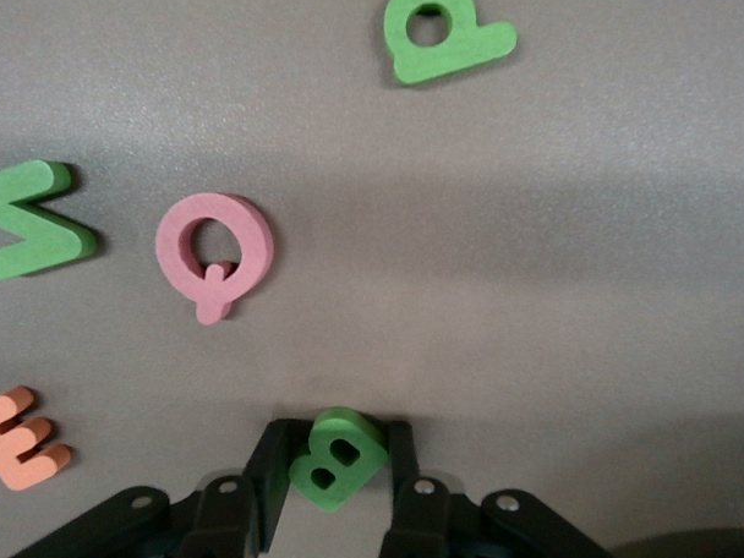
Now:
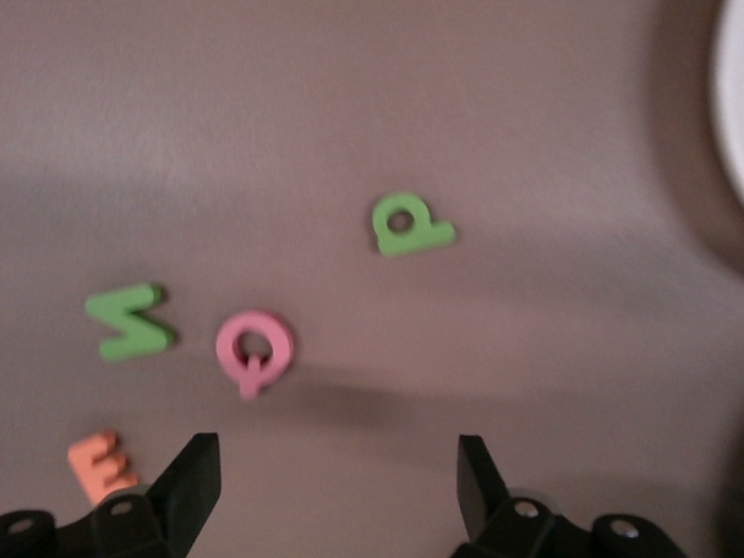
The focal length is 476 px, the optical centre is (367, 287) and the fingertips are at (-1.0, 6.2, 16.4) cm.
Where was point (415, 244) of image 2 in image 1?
[452, 62]
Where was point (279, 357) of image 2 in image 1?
[252, 259]
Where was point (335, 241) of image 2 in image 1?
[328, 71]
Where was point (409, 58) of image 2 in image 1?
out of view
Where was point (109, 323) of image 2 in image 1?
out of view
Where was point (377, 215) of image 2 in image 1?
[392, 20]
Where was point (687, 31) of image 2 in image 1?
out of view
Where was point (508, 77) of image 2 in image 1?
out of view
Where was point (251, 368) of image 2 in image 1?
[212, 278]
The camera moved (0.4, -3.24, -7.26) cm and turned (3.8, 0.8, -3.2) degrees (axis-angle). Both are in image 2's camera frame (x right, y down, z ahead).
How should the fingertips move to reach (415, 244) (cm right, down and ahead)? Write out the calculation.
In image 1: (452, 62)
Lens distortion: small
Without the rotation = (452, 62) rotated by (-3.8, -0.8, 3.2) degrees = (454, 105)
Shift in y = 105 − 244 = -139 px
Pixels from centre = 105 − 287 = -182 px
Depth = (focal length × move down − pixels from centre × move ahead) / shift = (476 × (-3.24) − (-182) × (-7.26)) / (-139) = (-1542.24 − 1321.32) / (-139) = -2863.56 / (-139) = 20.6 cm
Right of the camera = (x − centre x) × depth / focal length = (415 − 367) × 20.6 / 476 = 2.1 cm
Down from the camera = (y − centre y) × depth / focal length = (244 − 287) × 20.6 / 476 = -1.9 cm
Offset = (right, down, depth) − fingertips = (2.1, -1.9, 20.6) − (-1.0, 6.2, 16.4) = (3.1, -8.1, 4.2) cm
Between the fingers? no
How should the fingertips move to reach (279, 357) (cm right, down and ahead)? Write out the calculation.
In image 1: (252, 259)
Lens distortion: small
Without the rotation = (252, 259) rotated by (-3.8, -0.8, 3.2) degrees = (246, 284)
Shift in y = 284 − 357 = -73 px
Pixels from centre = 284 − 287 = -3 px
Depth = (focal length × move down − pixels from centre × move ahead) / shift = (476 × (-3.24) − (-3) × (-7.26)) / (-73) = (-1542.24 − 21.78) / (-73) = -1564.02 / (-73) = 21.4 cm
Right of the camera = (x − centre x) × depth / focal length = (279 − 367) × 21.4 / 476 = -4.0 cm
Down from the camera = (y − centre y) × depth / focal length = (357 − 287) × 21.4 / 476 = 3.1 cm
Offset = (right, down, depth) − fingertips = (-4.0, 3.1, 21.4) − (-1.0, 6.2, 16.4) = (-3.0, -3.1, 5.0) cm
Between the fingers? no
